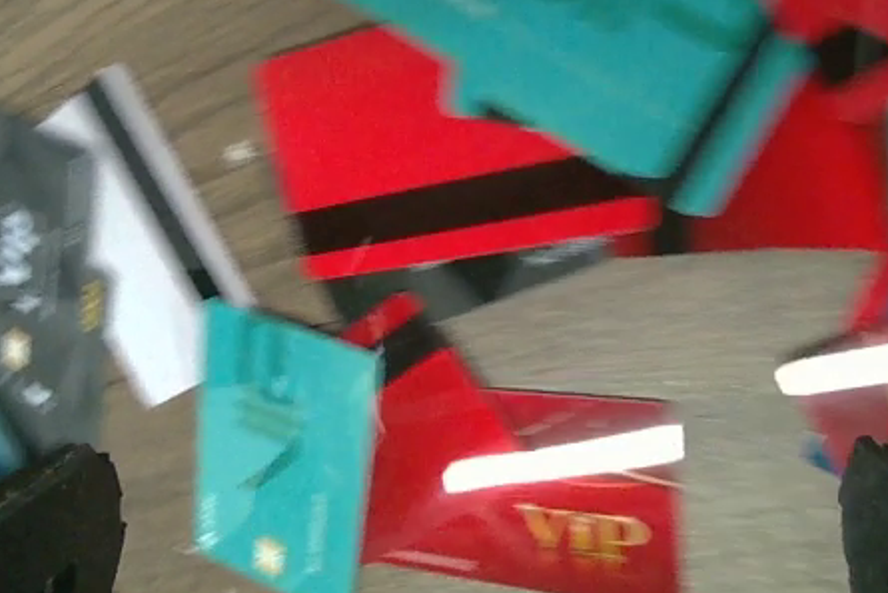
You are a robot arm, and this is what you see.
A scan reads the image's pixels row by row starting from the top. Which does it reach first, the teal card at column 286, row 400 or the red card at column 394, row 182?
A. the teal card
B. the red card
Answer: B. the red card
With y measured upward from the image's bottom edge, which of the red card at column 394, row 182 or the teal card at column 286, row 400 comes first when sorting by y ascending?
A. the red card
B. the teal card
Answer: B. the teal card
